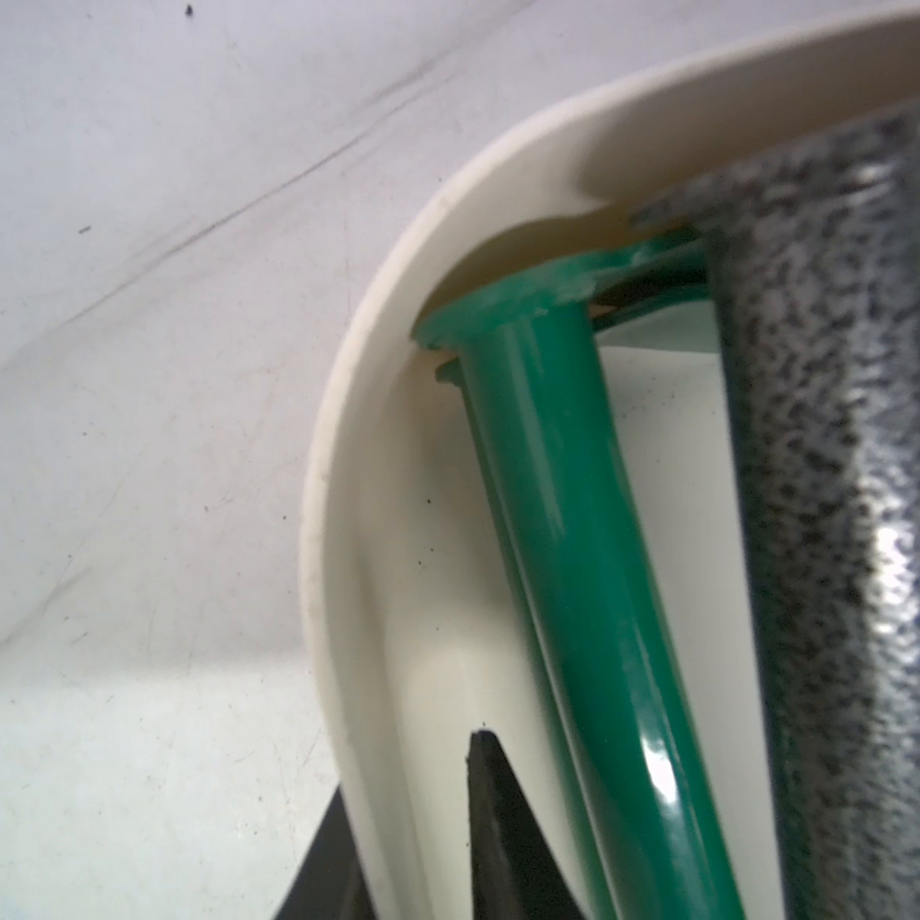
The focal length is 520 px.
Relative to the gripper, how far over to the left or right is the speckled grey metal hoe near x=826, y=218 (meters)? Roughly 0.045m to the right for the speckled grey metal hoe near x=826, y=218.
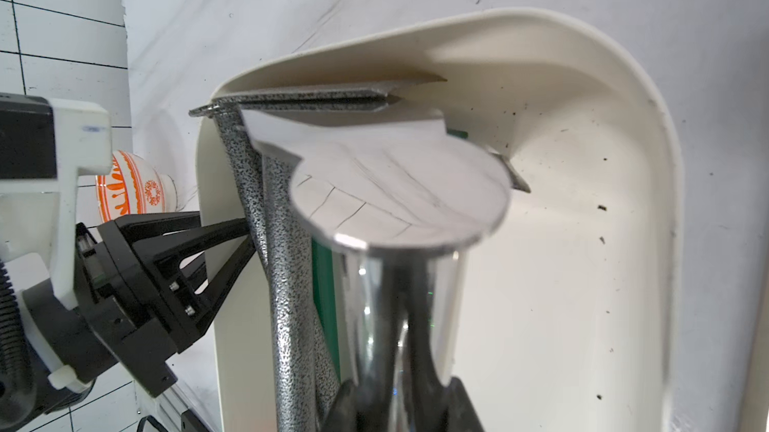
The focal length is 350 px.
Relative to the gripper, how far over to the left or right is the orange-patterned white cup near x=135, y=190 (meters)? Roughly 0.301m to the left for the orange-patterned white cup near x=135, y=190.
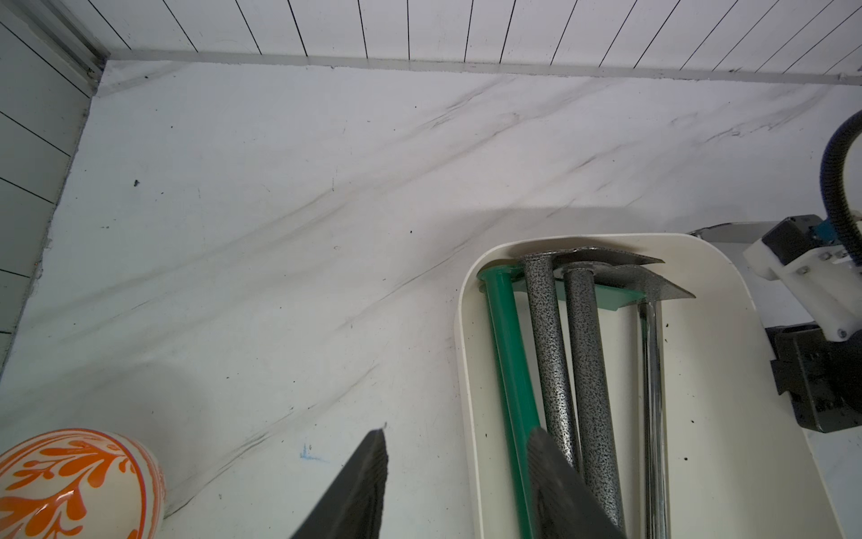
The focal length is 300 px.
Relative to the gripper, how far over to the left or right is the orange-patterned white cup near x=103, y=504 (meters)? Roughly 0.207m to the left for the orange-patterned white cup near x=103, y=504.
